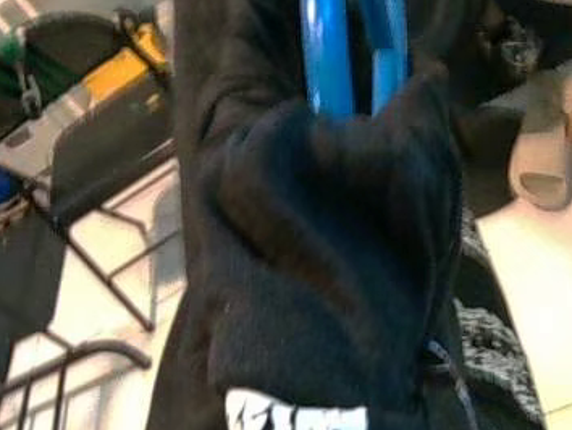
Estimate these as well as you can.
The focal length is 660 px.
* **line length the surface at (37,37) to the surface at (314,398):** 122.1 cm
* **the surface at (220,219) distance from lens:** 8.7 cm
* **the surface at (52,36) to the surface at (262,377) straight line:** 121.9 cm
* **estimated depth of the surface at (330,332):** 7.5 cm
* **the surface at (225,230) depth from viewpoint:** 8.6 cm
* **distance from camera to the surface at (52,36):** 117.1 cm
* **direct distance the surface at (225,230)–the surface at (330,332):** 2.1 cm
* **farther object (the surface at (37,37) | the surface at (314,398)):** The surface at (37,37)
